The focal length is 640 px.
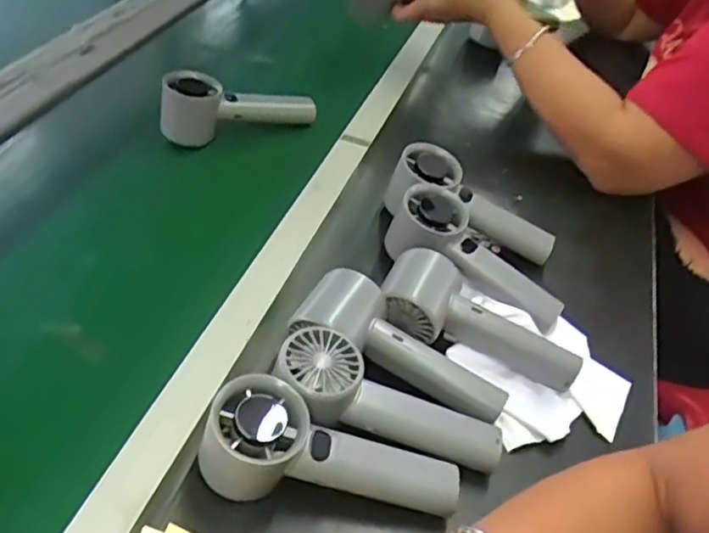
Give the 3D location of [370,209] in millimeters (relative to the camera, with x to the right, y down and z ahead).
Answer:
(15, -56, 626)

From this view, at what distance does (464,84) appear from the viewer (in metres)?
0.86

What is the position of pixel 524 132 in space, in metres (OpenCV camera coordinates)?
(0.203, -0.159, 0.764)

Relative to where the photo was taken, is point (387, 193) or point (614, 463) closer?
point (614, 463)

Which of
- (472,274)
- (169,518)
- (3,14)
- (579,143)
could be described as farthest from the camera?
(3,14)

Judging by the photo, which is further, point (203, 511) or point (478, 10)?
point (478, 10)

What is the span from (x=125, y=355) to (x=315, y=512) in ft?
1.19

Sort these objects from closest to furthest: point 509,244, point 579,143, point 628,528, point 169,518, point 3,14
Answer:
1. point 628,528
2. point 169,518
3. point 509,244
4. point 579,143
5. point 3,14

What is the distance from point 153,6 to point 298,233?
50.4 centimetres

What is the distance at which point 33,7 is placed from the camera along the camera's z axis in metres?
1.25

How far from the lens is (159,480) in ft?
1.26

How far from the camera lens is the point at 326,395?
0.39 meters

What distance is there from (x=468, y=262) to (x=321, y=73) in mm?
666

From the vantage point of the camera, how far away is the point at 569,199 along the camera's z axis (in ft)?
2.40

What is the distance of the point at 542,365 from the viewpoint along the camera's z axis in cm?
47.1

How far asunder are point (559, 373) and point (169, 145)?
42.6 cm

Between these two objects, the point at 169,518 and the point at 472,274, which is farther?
the point at 472,274

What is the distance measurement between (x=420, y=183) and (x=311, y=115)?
0.611 ft

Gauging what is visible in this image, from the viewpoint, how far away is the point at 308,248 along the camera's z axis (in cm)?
55.3

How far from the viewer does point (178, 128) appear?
0.62 metres

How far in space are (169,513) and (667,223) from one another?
62.9 cm

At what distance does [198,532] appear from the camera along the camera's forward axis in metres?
0.37

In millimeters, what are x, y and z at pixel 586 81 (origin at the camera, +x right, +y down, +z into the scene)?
(220, -176, 606)
